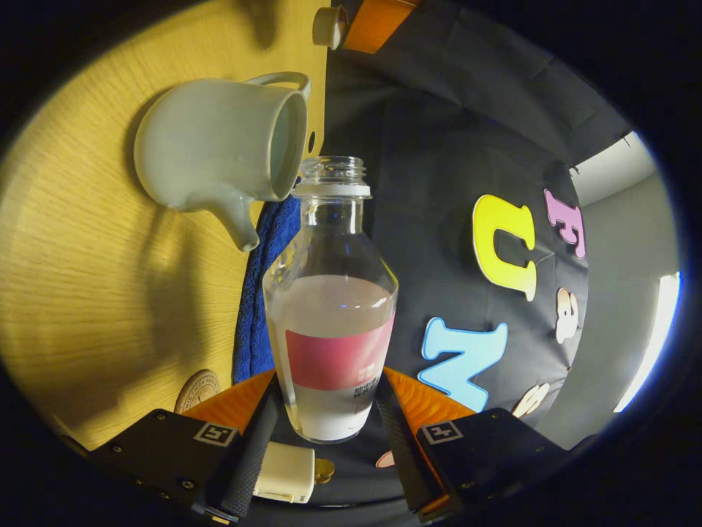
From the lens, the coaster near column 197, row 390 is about 138 mm away.
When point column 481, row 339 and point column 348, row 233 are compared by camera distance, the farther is point column 481, row 339.
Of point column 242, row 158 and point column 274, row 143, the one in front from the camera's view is point column 242, row 158.
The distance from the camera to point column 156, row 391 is 89 mm.
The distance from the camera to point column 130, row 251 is 76 mm.
